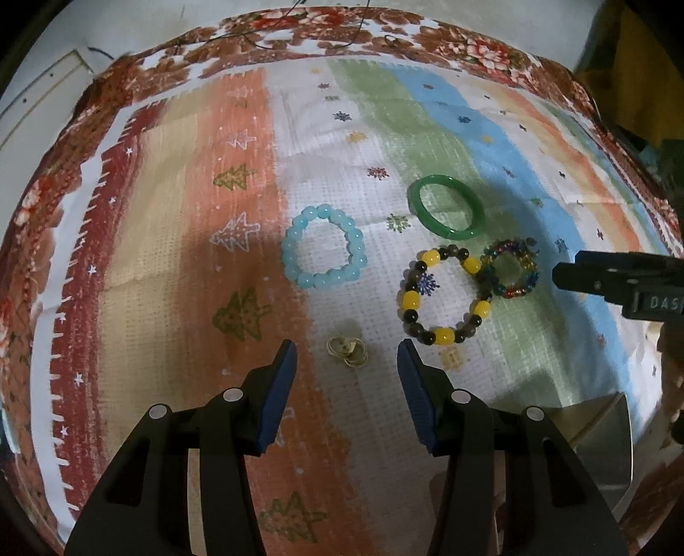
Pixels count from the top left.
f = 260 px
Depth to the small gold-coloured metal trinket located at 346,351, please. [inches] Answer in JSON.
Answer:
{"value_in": 6.4}
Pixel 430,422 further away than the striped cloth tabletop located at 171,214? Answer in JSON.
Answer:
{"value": false}
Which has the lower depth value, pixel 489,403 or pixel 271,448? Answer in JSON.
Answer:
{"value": "pixel 271,448"}
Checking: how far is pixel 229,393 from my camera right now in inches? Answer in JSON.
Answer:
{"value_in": 3.0}
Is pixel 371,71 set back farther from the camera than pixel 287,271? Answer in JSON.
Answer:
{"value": true}
